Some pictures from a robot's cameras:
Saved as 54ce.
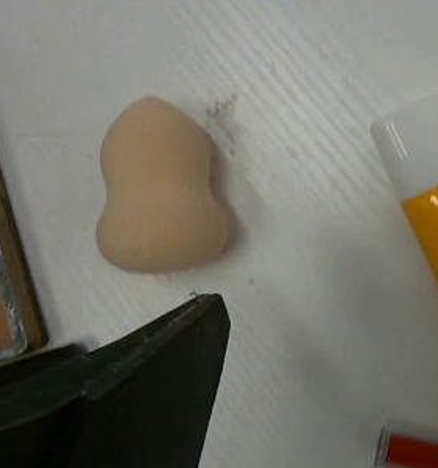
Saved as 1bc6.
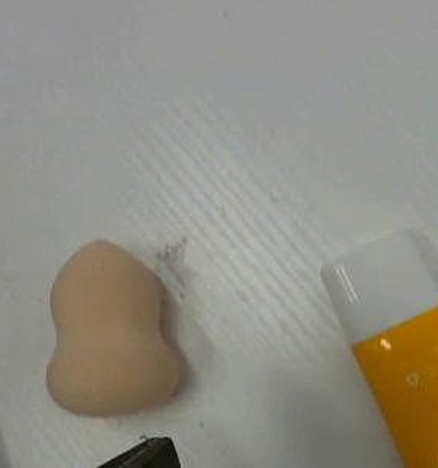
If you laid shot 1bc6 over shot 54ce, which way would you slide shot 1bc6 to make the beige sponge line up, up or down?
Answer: Up
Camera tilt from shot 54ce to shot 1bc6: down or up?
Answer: Up
